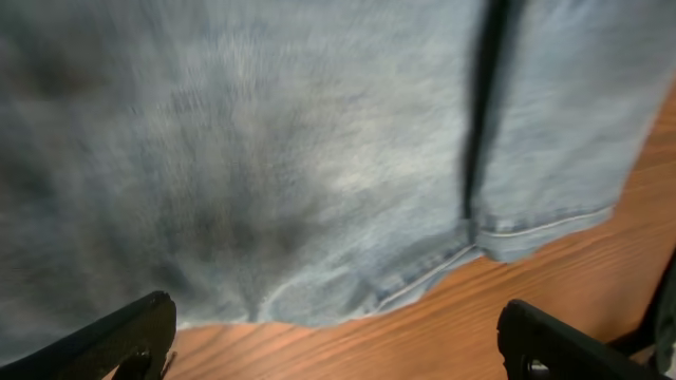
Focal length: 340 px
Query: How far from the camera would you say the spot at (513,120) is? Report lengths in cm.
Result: Looks like 22 centimeters.
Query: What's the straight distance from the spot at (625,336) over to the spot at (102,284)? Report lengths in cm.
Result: 67 centimeters
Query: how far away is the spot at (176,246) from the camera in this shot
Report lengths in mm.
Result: 175 millimeters or so.
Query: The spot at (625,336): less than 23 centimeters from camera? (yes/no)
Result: no
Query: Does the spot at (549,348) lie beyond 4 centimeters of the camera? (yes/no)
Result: yes
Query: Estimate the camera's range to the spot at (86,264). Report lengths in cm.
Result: 16 centimeters.
